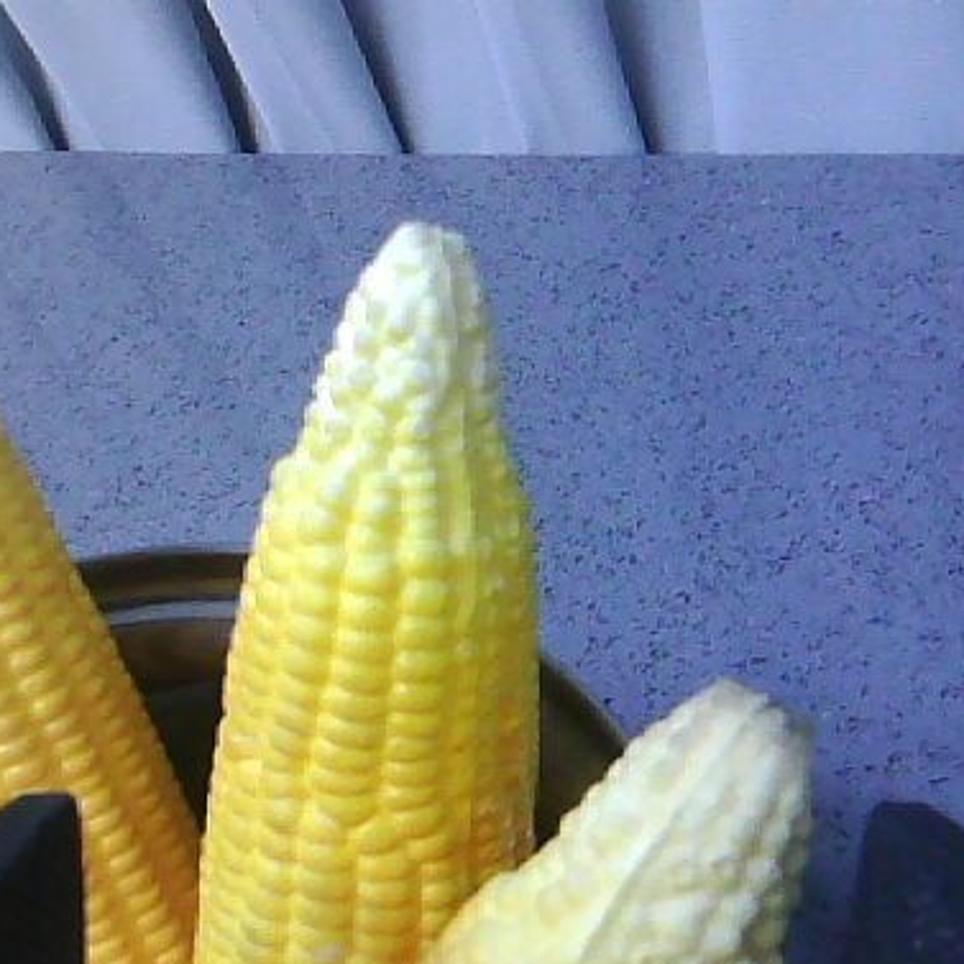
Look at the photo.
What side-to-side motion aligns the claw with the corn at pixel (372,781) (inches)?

left 0.5

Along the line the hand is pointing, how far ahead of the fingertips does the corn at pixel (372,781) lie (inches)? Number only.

1.4

